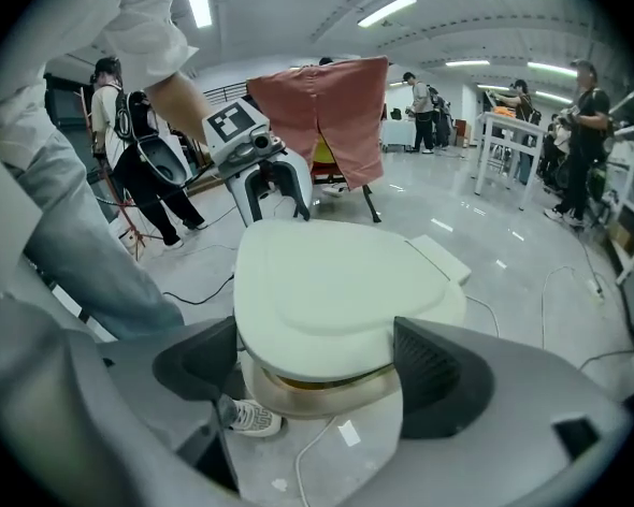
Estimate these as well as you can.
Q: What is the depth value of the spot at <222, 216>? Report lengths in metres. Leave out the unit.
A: 1.450
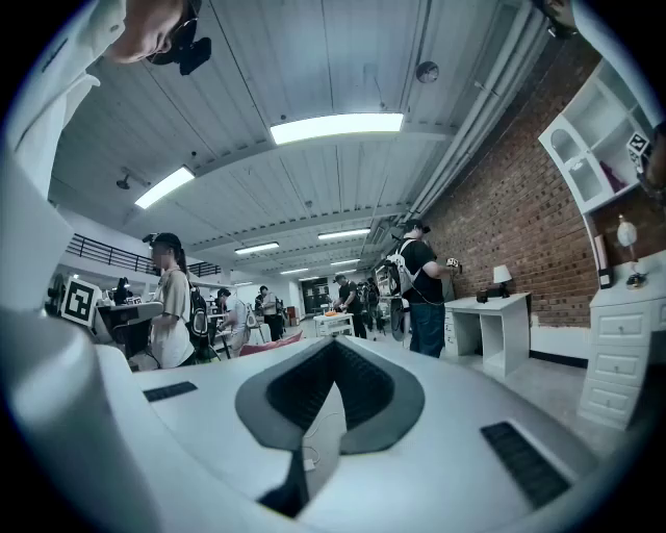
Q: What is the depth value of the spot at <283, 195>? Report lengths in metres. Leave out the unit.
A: 2.533
